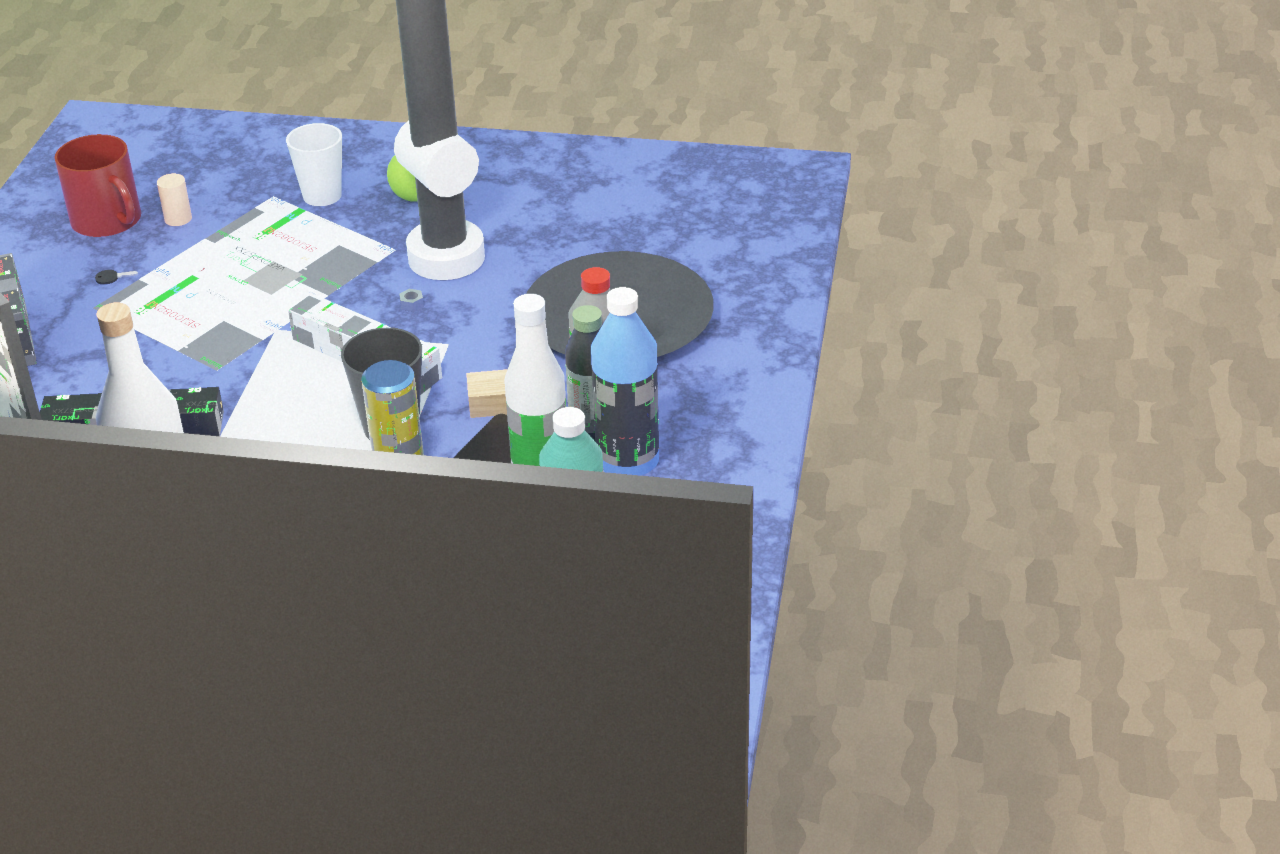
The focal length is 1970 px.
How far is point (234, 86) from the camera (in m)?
4.174
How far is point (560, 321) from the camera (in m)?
2.270
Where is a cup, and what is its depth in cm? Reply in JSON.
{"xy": [317, 162], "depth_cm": 243.3}
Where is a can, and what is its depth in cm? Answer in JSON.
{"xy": [392, 408], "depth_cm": 198.3}
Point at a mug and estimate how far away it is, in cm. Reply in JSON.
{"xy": [98, 185], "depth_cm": 239.5}
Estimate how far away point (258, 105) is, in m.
4.110
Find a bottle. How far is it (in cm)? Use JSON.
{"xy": [625, 388], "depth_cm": 198.6}
